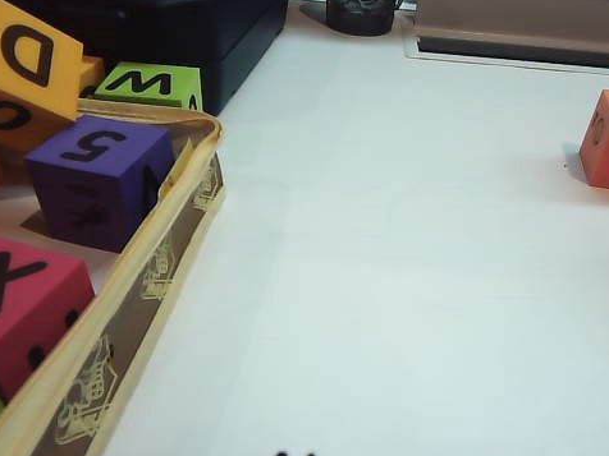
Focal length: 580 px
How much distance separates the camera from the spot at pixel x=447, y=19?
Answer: 64.5 cm
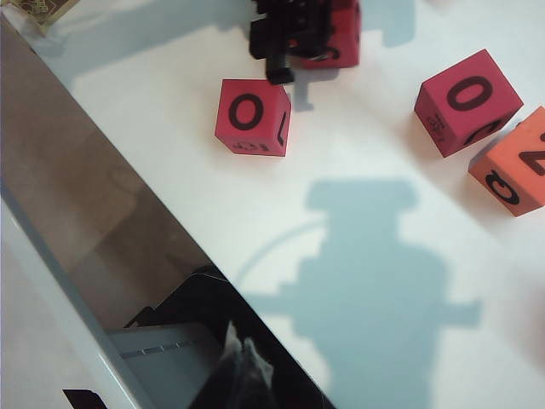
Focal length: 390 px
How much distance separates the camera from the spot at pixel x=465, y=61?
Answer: 28.5 cm
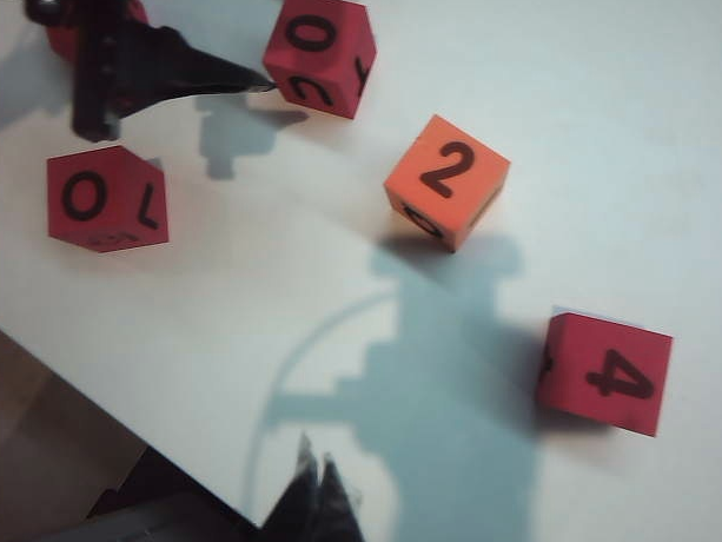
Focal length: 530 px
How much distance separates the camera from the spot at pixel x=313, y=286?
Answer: 34.8 cm
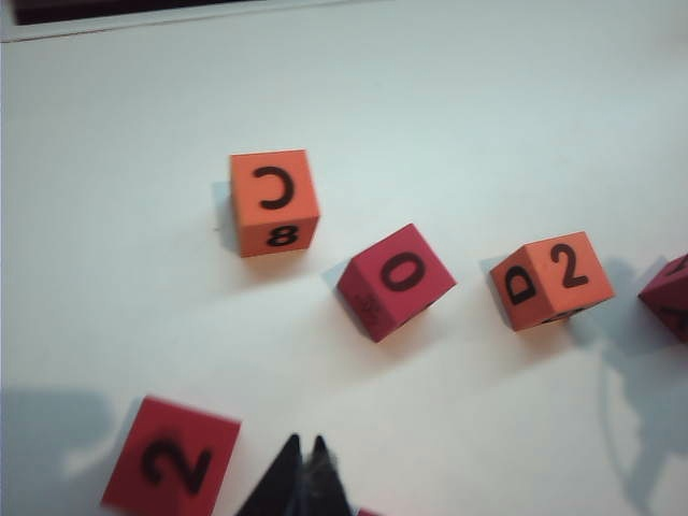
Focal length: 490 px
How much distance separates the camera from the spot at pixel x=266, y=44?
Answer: 42.1 cm
